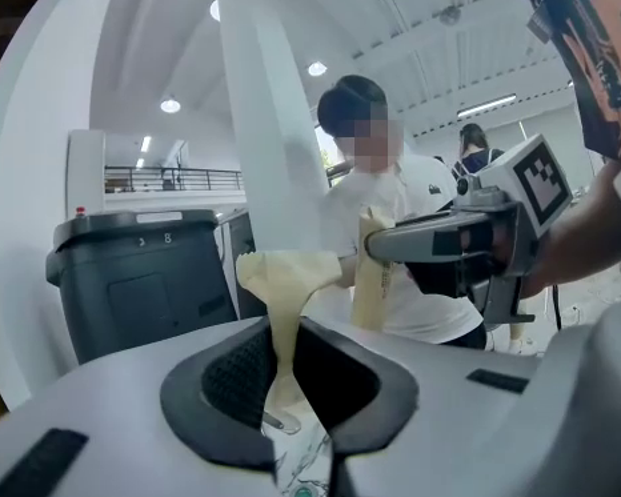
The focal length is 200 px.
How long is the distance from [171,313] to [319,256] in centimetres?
58.2

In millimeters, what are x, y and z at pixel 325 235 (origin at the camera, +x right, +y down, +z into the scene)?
(48, -41, 628)

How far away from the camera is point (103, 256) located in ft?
1.150

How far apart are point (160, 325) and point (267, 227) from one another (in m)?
0.439

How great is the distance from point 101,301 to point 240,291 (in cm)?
70.9

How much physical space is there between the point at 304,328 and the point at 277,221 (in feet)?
1.753

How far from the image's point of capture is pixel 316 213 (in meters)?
0.633

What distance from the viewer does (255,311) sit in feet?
3.263

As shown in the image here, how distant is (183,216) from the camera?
0.509m

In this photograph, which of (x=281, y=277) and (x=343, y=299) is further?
(x=343, y=299)

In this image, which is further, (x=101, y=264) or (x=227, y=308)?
(x=227, y=308)

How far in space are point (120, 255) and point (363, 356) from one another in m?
0.594

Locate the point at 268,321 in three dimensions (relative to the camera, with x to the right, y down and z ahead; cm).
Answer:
(-2.0, 3.8, 10.0)

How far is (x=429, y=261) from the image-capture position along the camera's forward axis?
0.503 ft

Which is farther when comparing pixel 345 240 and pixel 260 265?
pixel 345 240

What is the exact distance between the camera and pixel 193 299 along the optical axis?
56.9 centimetres

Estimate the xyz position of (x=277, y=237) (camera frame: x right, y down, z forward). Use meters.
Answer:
(-0.102, -0.033, 0.627)

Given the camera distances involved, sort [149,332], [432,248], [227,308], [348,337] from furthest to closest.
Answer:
[227,308], [149,332], [432,248], [348,337]

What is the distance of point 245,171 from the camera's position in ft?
2.119

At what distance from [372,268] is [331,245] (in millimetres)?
444

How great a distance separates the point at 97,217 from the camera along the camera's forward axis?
1.035 ft

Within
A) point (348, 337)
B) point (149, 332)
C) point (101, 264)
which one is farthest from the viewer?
point (149, 332)

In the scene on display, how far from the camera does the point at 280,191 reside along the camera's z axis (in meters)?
0.572
